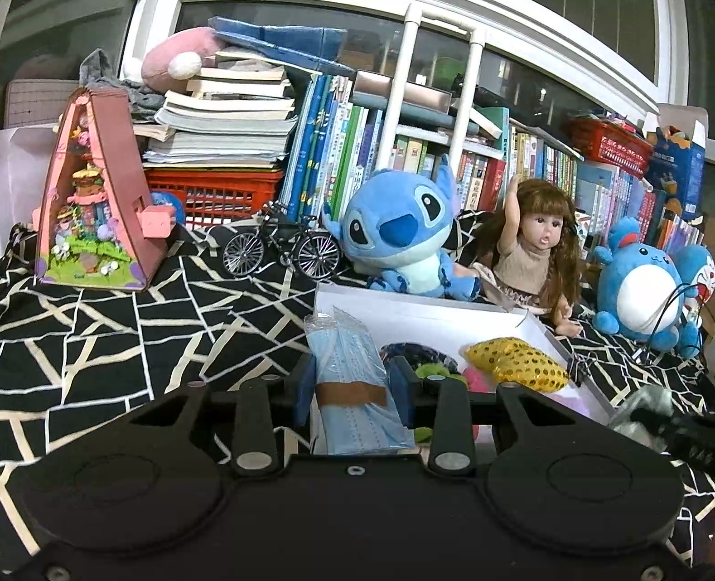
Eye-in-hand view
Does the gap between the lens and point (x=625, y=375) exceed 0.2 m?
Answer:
Yes.
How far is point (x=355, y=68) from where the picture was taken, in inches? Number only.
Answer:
26
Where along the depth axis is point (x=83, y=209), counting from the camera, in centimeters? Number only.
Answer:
30
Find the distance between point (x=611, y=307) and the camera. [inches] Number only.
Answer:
20
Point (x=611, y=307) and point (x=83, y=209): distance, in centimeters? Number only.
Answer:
84
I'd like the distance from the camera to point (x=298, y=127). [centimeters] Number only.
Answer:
44
